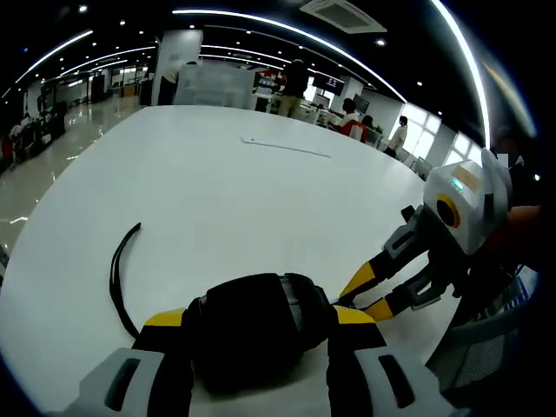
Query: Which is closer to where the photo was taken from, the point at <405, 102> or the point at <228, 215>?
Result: the point at <228, 215>
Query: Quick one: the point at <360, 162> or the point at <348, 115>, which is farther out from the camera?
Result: the point at <348, 115>
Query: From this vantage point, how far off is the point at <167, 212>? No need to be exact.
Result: 21 cm
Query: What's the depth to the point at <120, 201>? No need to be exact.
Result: 20 cm
